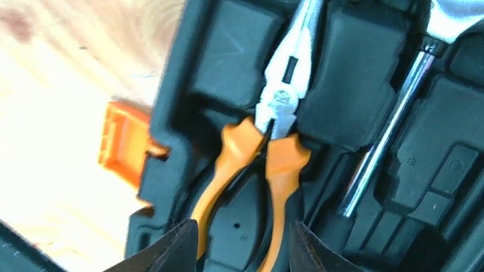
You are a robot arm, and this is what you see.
Prompt: Which horizontal direction in the image must a gripper holding the orange-handled pliers at (288, 70) go to deliver it to the hammer at (468, 2), left or right?
Response: Right.

Prompt: Would pulling the orange-handled pliers at (288, 70) toward the hammer at (468, 2) mean dragging it to the left in the image?
Response: No.

Prompt: If you covered the left half of this photo with your hand, would most of the case at (450, 215) still be visible?
Response: Yes.

